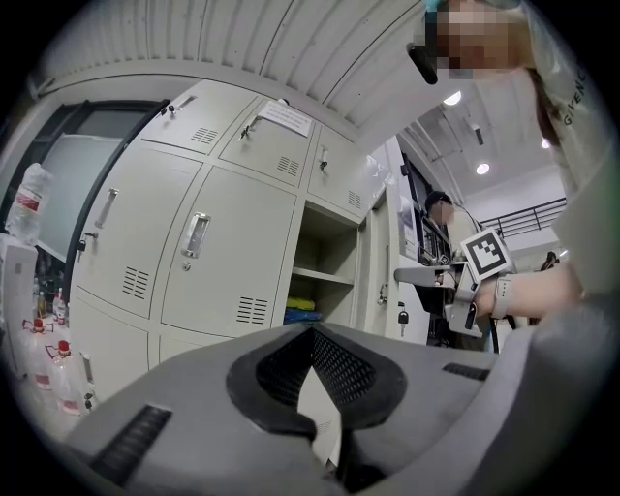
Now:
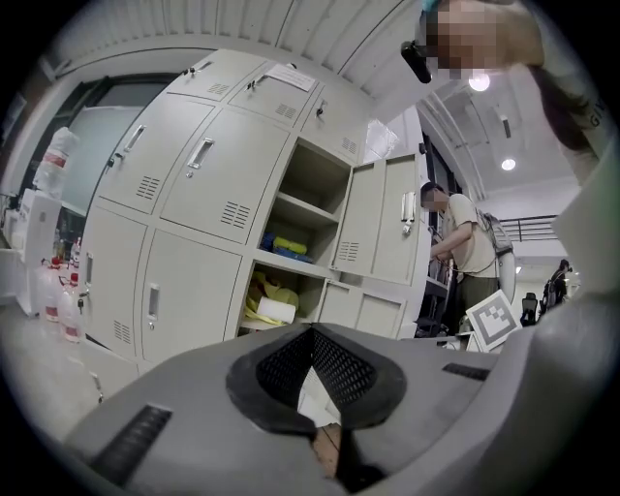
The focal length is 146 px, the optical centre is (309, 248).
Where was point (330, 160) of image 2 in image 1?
[338, 219]
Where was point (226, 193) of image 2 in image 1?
[236, 286]
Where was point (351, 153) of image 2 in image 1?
[357, 209]
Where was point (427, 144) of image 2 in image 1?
[406, 163]
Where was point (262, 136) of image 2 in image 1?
[266, 203]
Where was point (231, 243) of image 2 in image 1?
hidden
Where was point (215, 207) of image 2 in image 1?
[227, 306]
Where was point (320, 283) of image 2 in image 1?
hidden
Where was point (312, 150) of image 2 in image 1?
[319, 211]
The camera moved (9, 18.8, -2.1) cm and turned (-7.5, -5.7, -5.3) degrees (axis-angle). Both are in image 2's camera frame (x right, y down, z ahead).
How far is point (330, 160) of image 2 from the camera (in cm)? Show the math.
Match in image 1: (338, 219)
Lens distortion: too large to triangulate
Depth by eye ~ 53.2 cm
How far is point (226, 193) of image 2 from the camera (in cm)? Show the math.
Match in image 1: (236, 286)
Lens distortion: too large to triangulate
Depth by eye ~ 36.6 cm
